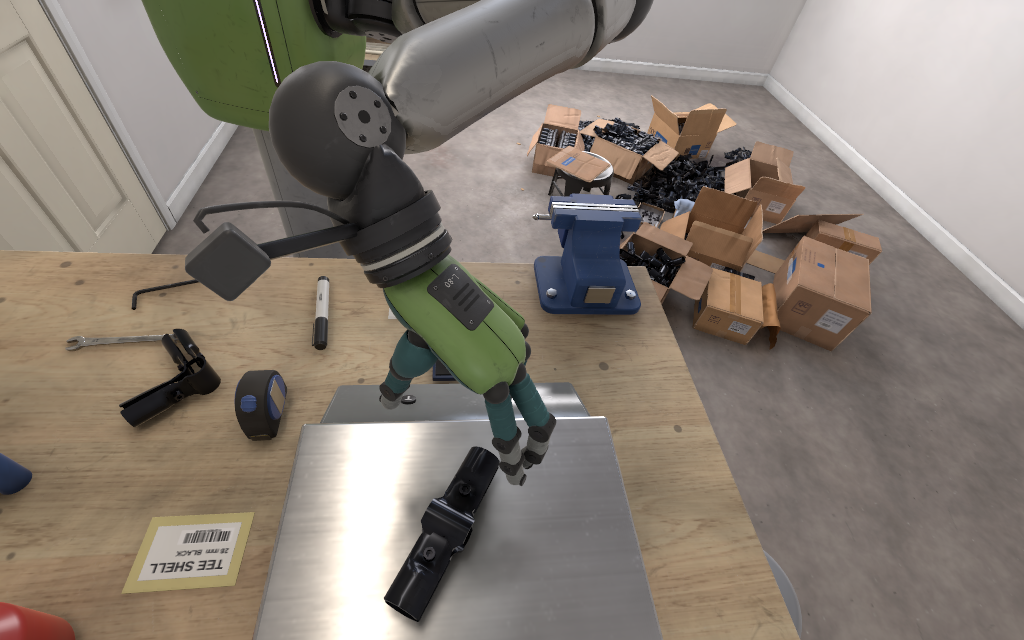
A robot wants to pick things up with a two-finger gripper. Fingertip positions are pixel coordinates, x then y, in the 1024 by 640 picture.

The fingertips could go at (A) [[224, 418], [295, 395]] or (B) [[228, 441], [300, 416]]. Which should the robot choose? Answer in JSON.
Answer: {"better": "A", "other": "slips"}

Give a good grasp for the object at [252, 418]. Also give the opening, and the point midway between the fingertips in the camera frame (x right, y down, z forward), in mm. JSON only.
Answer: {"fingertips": [[226, 393], [295, 408]], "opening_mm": 85, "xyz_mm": [-296, 95, 538]}

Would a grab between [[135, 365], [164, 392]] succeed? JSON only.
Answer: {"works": false, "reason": "finger_hits_object"}

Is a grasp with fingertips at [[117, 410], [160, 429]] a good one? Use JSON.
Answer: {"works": false, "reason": "off_balance"}

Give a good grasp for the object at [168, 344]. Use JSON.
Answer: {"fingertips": [[154, 380], [197, 410]]}

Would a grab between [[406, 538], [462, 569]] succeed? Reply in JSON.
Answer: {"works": true}

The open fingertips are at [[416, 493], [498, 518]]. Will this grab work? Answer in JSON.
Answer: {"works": true}

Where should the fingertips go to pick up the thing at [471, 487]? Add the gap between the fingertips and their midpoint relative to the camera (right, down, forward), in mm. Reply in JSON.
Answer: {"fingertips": [[417, 512], [479, 544]], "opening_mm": 62, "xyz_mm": [-56, 182, 397]}

